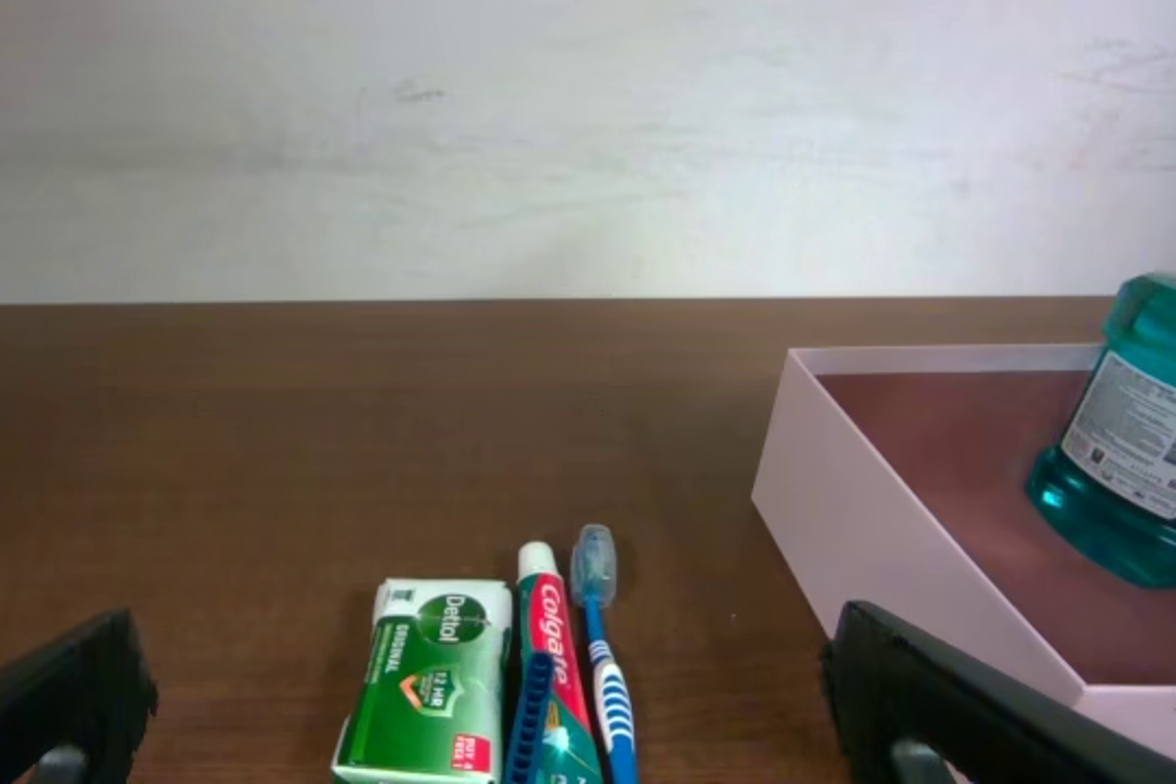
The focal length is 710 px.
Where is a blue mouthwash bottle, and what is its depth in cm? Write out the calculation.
Pixel: (1109, 482)
Edge pixels: (1107, 319), (1107, 567)
Size in pixels = 567 - 319 = 248 px
True size ≈ 11.8 cm
Depth = focal length · true size / size in pixels = 710 · 11.8 / 248 = 33.8 cm
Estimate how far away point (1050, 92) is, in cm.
54.9
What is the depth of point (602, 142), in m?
0.556
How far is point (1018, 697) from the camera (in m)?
0.067
